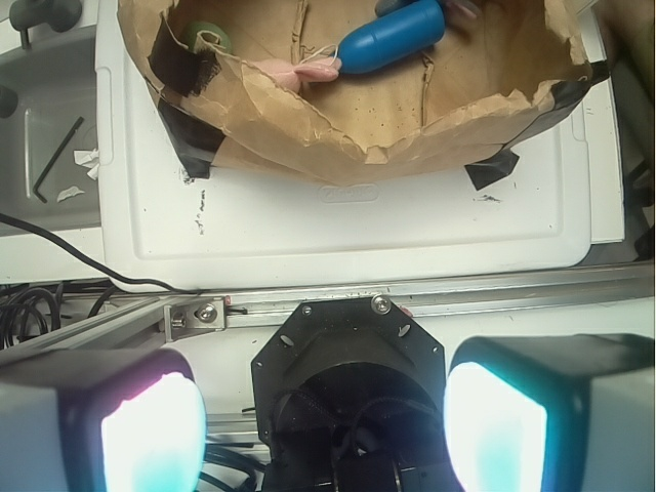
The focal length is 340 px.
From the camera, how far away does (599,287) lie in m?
0.276

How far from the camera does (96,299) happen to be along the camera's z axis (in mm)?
346

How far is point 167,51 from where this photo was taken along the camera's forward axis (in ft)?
0.510

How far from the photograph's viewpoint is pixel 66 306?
0.357m

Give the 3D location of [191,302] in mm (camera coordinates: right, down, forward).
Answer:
(-104, 45, 291)

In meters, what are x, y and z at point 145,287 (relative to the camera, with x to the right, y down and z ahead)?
(-0.152, 0.034, 0.305)

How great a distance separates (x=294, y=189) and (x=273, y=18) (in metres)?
0.146

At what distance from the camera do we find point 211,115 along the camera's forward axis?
169mm

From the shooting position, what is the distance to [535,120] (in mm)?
160

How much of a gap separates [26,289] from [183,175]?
255 millimetres

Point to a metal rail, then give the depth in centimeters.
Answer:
(411, 297), 28.2 centimeters

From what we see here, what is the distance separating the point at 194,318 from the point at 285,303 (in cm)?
8.1

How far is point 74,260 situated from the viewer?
358 mm

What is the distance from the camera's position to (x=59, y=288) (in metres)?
0.359
